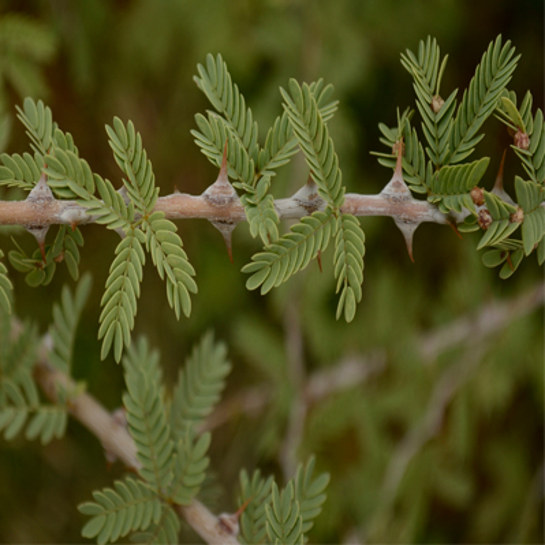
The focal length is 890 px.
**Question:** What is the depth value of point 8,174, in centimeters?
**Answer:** 13.3

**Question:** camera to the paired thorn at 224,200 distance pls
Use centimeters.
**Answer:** 13.3

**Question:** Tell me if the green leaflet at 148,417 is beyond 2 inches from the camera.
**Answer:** Yep.

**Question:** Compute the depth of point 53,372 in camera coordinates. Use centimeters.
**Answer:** 17.2

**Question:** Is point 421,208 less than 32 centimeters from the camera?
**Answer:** Yep.

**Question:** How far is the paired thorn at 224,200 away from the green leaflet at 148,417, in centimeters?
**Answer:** 4.2

